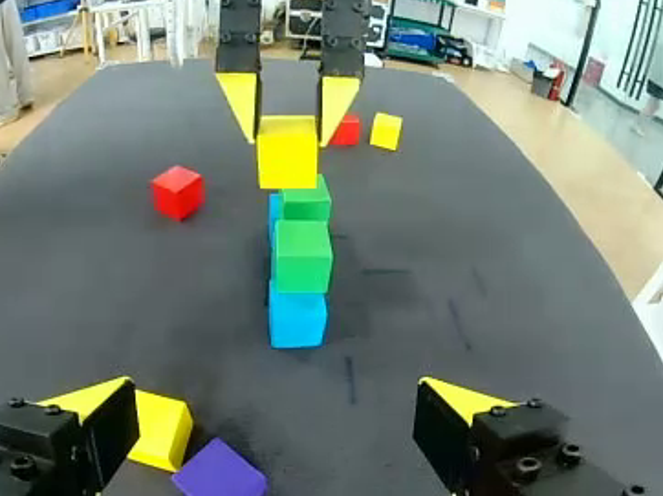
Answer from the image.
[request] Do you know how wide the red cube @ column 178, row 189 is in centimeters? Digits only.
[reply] 4.3
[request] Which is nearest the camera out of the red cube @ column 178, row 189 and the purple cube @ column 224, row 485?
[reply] purple cube
